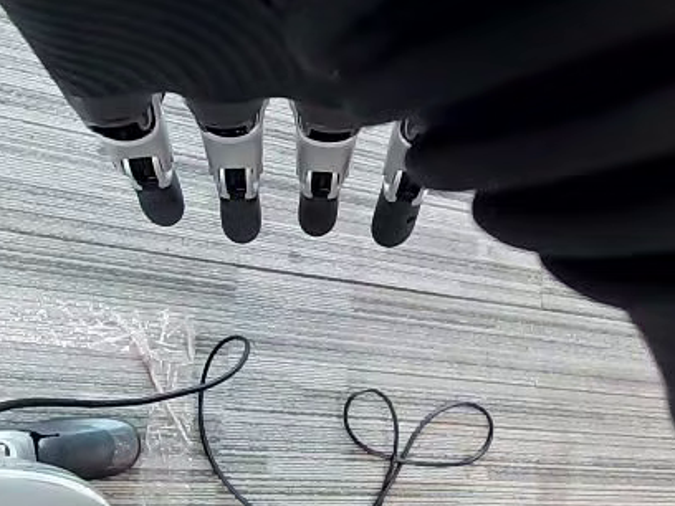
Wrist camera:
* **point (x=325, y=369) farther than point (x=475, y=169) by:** 552 mm
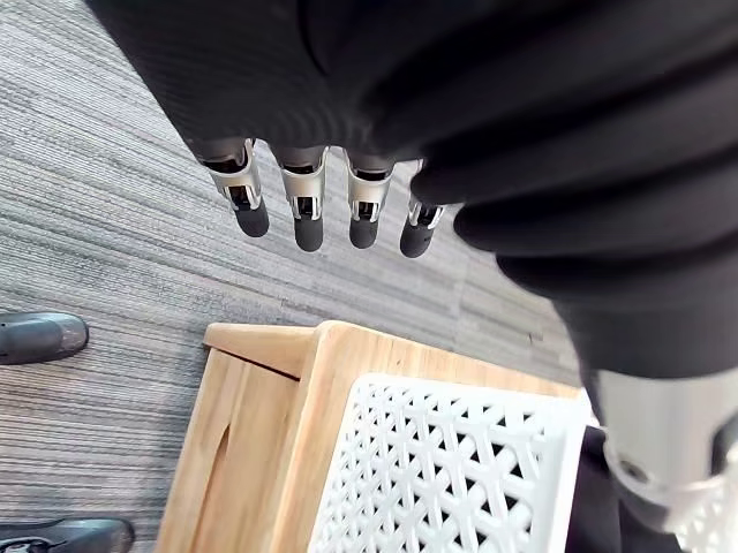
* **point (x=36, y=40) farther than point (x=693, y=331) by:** 394 mm
